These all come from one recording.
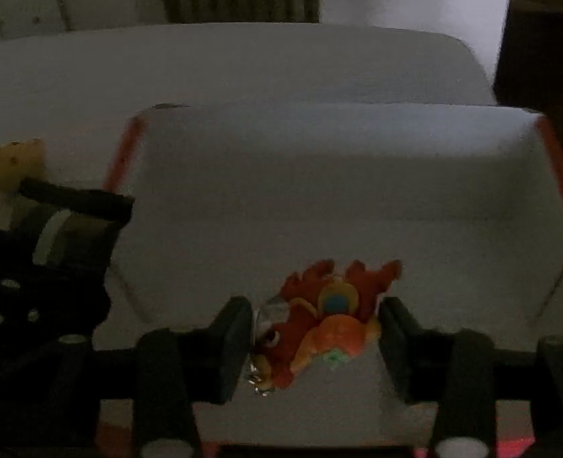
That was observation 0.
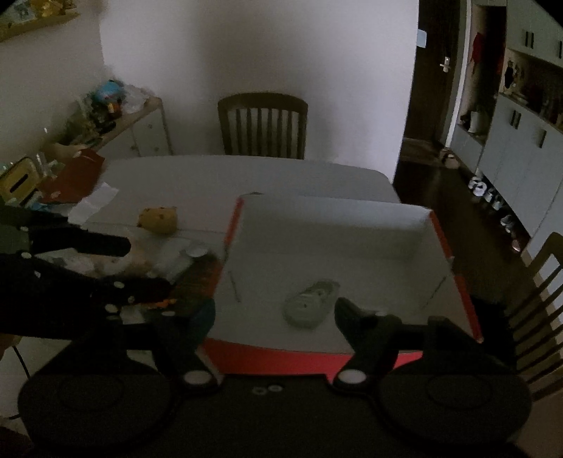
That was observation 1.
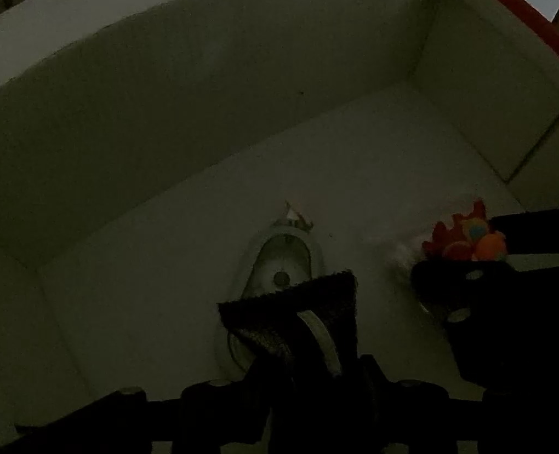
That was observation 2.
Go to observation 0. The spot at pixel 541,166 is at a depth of 29.2 centimetres.
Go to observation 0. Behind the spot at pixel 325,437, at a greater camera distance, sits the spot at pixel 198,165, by 8.8 centimetres.
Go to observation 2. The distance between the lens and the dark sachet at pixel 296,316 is 11.6 centimetres.
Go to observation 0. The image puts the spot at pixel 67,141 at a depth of 47.0 centimetres.
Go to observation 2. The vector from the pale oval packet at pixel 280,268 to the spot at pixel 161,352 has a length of 6.9 centimetres.
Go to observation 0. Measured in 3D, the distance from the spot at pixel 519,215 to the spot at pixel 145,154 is 27.1 centimetres.
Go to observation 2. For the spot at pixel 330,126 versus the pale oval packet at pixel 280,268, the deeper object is the spot at pixel 330,126.
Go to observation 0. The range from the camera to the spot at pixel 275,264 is 37.1 centimetres.
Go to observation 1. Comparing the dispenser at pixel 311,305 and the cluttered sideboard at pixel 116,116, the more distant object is the cluttered sideboard.
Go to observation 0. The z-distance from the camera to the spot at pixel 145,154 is 34.1 centimetres.
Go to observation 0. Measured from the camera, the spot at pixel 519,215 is 33.2 centimetres away.
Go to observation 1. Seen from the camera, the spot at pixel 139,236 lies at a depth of 42.3 centimetres.
